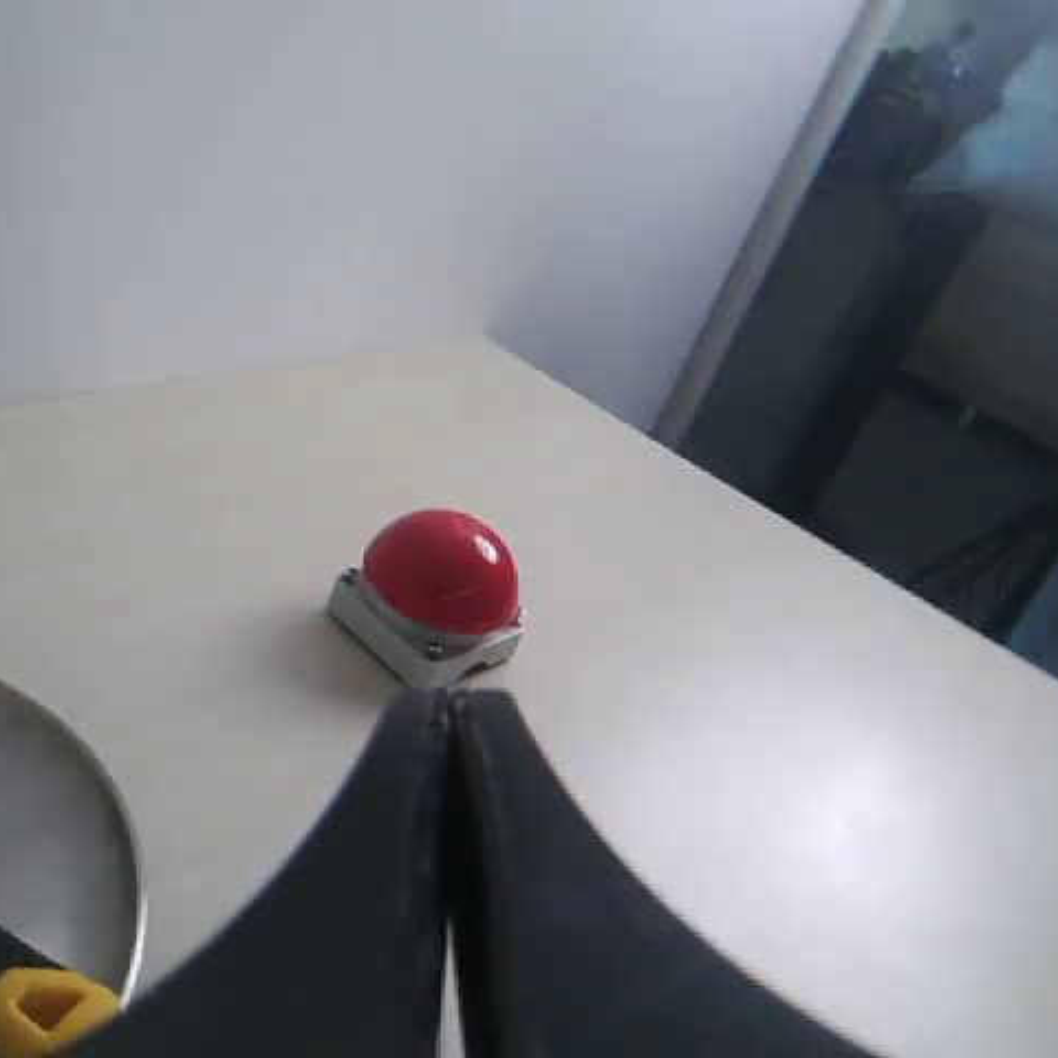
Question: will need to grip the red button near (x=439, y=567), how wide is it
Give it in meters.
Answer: 0.084 m

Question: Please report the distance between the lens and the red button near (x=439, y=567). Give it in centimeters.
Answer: 57.8 cm

